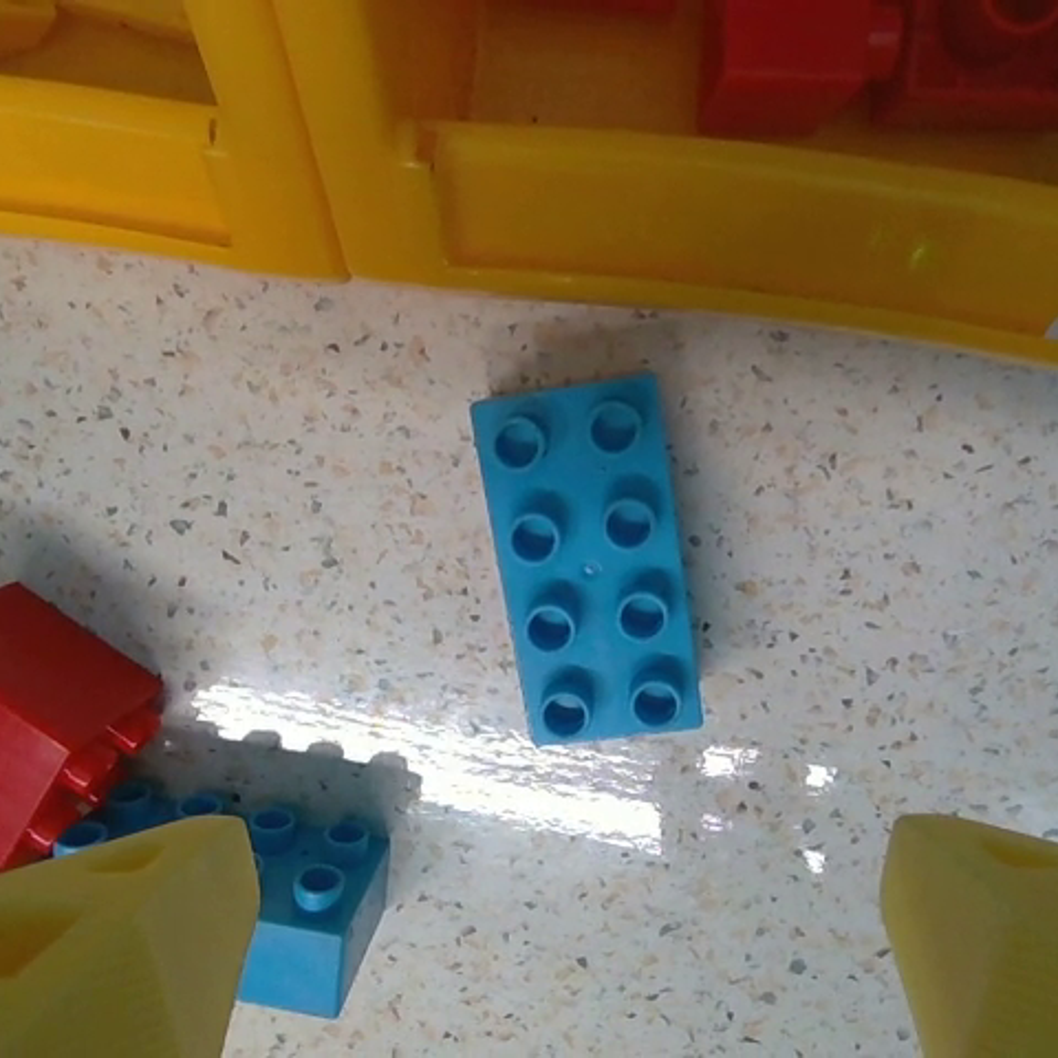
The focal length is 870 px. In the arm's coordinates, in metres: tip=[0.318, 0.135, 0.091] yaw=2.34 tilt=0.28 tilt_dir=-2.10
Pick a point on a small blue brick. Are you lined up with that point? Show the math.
Small blue brick: pixel (314, 900)
Spot straight below the gripper: (591, 667)
Offset right in the image: about -0.052 m
Offset up in the image: about -0.044 m
Image right, in the arm's axes = (cos(yaw), sin(yaw)) = (cos(2.34), sin(2.34)) = (-0.696, 0.718)
Image up, in the arm's axes = (-sin(yaw), cos(yaw)) = (-0.718, -0.696)
Move = offset right * image right + offset up * image up = -0.052 * (-0.696, 0.718) + (-0.044) * (-0.718, -0.696) = (0.068, -0.007) m
Goal = tip + move = (0.318, 0.135) + (0.068, -0.007) = (0.386, 0.128) m
Distance to move = sqrt(0.068^2 + (-0.007)^2) = 0.068 m
Lined up (within 0.02 m)? 0.068 >= 0.02, so no
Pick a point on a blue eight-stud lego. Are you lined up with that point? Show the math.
Blue eight-stud lego: pixel (589, 558)
Spot straight below the gripper: (591, 667)
Offset right in the image: about 0.000 m
Offset up in the image: about 0.020 m
Image right, in the arm's axes = (cos(yaw), sin(yaw)) = (cos(2.34), sin(2.34)) = (-0.696, 0.718)
Image up, in the arm's axes = (-sin(yaw), cos(yaw)) = (-0.718, -0.696)
Move = offset right * image right + offset up * image up = 0.000 * (-0.696, 0.718) + 0.020 * (-0.718, -0.696) = (-0.014, -0.014) m
Goal = tip + move = (0.318, 0.135) + (-0.014, -0.014) = (0.304, 0.121) m
Distance to move = sqrt((-0.014)^2 + (-0.014)^2) = 0.01980 m
Lined up (within 0.02 m)? 0.01980 < 0.02, so yes
